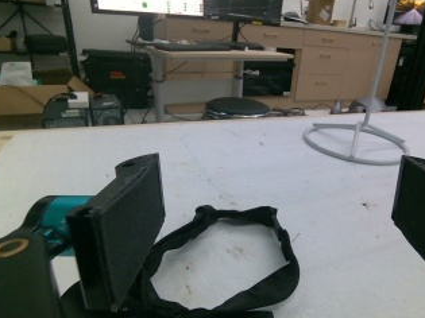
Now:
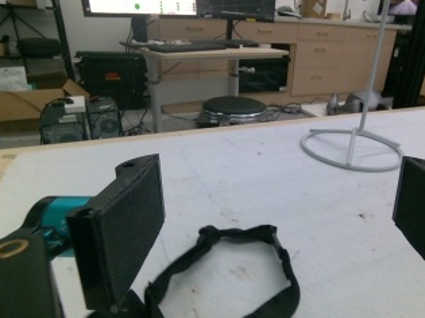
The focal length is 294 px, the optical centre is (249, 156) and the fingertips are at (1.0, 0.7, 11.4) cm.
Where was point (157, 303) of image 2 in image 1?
[149, 276]
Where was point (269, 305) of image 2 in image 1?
[266, 282]
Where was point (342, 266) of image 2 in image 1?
[343, 250]
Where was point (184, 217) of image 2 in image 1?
[181, 198]
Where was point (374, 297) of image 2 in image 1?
[377, 281]
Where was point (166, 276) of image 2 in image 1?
[159, 252]
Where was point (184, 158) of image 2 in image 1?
[184, 144]
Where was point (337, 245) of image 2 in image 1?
[339, 231]
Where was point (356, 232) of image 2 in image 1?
[359, 219]
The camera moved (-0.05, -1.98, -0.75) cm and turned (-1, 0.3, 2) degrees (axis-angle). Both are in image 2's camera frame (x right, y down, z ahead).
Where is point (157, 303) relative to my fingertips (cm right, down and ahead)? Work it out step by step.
In image 1: (149, 276)
Lens distortion: small
Without the rotation = (149, 276) rotated by (1, -0.3, -2) degrees = (152, 274)
Shift in y = 274 − 303 = -29 px
Pixels from centre = 274 − 156 = 118 px
Depth = (focal length × move down − pixels from centre × move ahead) / shift = (294 × (-1.98) − 118 × (-0.75)) / (-29) = (-582.12 − (-88.5)) / (-29) = -493.62 / (-29) = 17.0 cm
Right of the camera = (x − centre x) × depth / focal length = (157 − 249) × 17.0 / 294 = -5.3 cm
Down from the camera = (y − centre y) × depth / focal length = (303 − 156) × 17.0 / 294 = 8.5 cm
From the fingertips = (right, down, depth) − fingertips = (-5.3, 8.5, 17.0) − (1.0, 0.7, 11.4) = (-6.3, 7.8, 5.6) cm
Between the fingers? no
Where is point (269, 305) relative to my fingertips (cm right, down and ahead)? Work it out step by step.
In image 1: (266, 282)
Lens distortion: small
Without the rotation = (266, 282) rotated by (1, -0.3, -2) degrees = (269, 275)
Shift in y = 275 − 305 = -30 px
Pixels from centre = 275 − 156 = 119 px
Depth = (focal length × move down − pixels from centre × move ahead) / shift = (294 × (-1.98) − 119 × (-0.75)) / (-30) = (-582.12 − (-89.25)) / (-30) = -492.87 / (-30) = 16.4 cm
Right of the camera = (x − centre x) × depth / focal length = (269 − 249) × 16.4 / 294 = 1.1 cm
Down from the camera = (y − centre y) × depth / focal length = (305 − 156) × 16.4 / 294 = 8.3 cm
From the fingertips = (right, down, depth) − fingertips = (1.1, 8.3, 16.4) − (1.0, 0.7, 11.4) = (0.1, 7.6, 5.0) cm
Between the fingers? no
